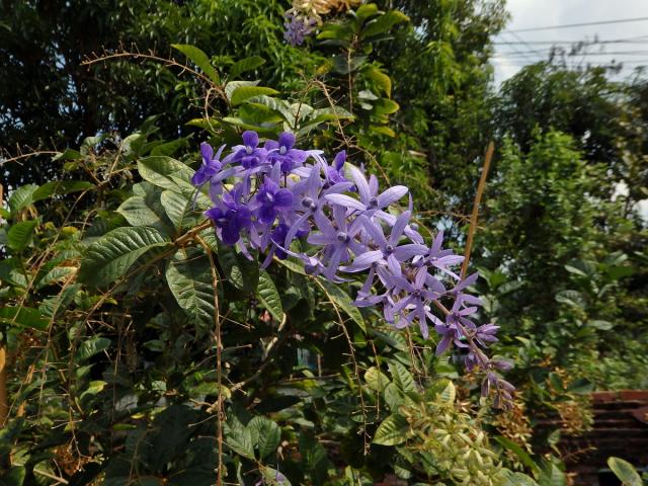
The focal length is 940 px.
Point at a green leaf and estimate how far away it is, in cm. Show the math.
Pixel: (117, 253)
Opposite edges: (78, 277), (158, 231)
Span in the image = √((158 - 78)² + (277 - 231)²) = 92 px
Real span ≈ 5.3 cm
Depth = focal length × real span / span in the image = 940 × 5.3 / 92 = 54.2 cm
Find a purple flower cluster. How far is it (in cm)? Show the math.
Pixel: (344, 238)
Opposite edges: (201, 144), (505, 366)
Span in the image = √((505 - 201)² + (366 - 144)²) = 376 px
Real span ≈ 20.3 cm
Depth = focal length × real span / span in the image = 940 × 20.3 / 376 = 50.8 cm
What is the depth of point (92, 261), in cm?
53.4
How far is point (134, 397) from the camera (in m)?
0.689
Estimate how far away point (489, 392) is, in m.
0.556
